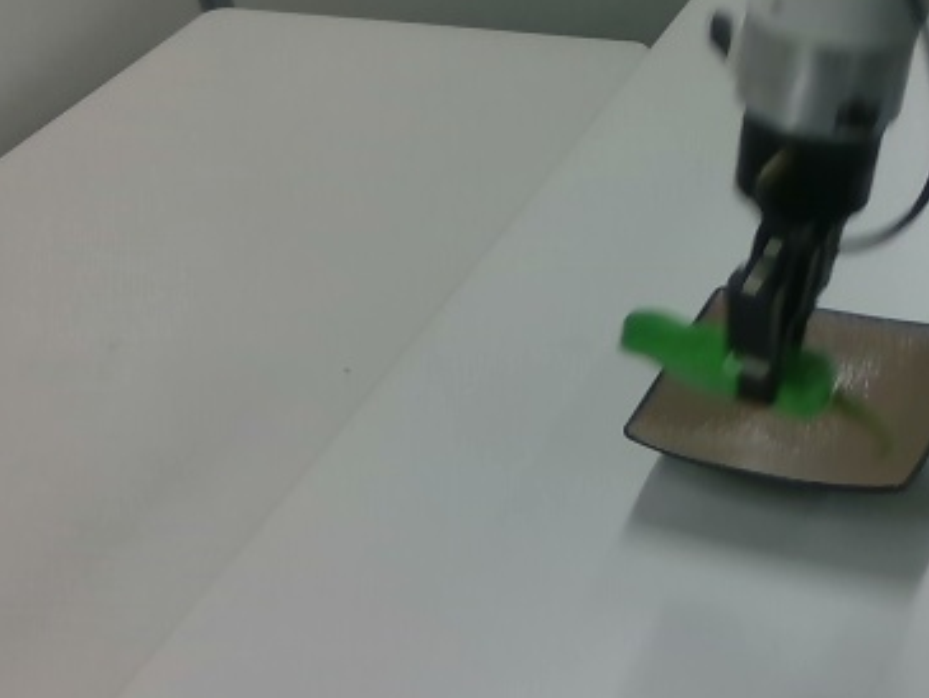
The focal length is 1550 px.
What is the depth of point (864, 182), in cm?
81.2
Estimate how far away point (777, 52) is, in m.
0.763
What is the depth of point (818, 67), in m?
0.756
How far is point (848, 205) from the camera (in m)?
0.814
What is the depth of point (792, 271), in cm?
83.9
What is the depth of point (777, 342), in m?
0.862
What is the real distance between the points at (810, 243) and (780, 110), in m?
0.101
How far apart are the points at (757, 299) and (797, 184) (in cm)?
6.3
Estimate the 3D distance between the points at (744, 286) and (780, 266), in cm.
2.5
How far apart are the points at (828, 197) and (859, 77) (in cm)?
7.0
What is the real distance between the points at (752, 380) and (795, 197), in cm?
12.2
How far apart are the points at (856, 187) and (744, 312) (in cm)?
8.7
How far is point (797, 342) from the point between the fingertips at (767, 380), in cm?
2.9
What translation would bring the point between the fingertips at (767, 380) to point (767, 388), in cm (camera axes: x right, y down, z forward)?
-0.3, 0.5, -3.1
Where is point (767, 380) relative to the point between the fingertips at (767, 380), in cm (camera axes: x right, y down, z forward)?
-0.3, 0.0, -3.4
